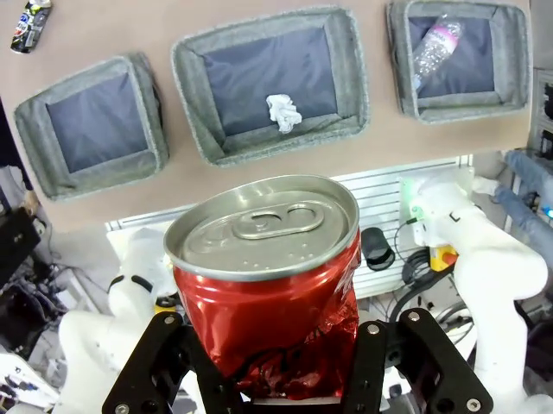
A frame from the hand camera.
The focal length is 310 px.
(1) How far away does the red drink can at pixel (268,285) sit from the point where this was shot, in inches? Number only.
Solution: 3.5
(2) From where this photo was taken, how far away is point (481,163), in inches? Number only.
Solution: 61.4
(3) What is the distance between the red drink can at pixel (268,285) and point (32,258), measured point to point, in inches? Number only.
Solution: 99.0
